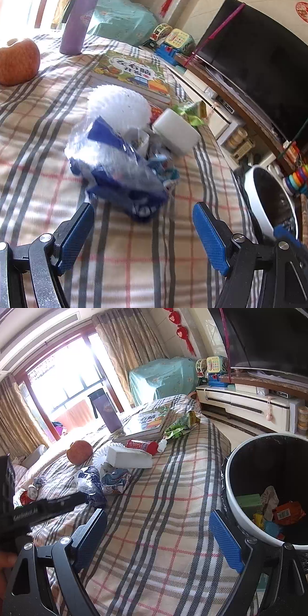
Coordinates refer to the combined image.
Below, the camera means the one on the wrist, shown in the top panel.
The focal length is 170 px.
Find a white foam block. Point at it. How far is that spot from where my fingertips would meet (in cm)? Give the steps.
Where the fingertips would meet: at (141, 204), depth ≈ 13.1 cm
White foam block: at (176, 134), depth ≈ 17.3 cm
Ahead = object depth - fingertip depth = 17.3 - 13.1 = 4.2 cm
Right of the fingertips ≈ 3.6 cm
Down from the fingertips ≈ -6.1 cm
Straight-line distance = sqrt(ahead^2 + right^2 + down^2) = sqrt(4.2^2 + 3.6^2 + (-6.1)^2) = 8.2 cm
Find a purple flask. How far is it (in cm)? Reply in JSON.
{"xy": [77, 21], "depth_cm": 27.9}
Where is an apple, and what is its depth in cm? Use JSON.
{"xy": [15, 61], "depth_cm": 17.6}
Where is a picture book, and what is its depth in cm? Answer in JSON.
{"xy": [133, 73], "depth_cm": 32.6}
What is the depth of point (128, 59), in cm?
36.8
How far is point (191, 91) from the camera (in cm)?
119.3
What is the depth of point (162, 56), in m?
1.35
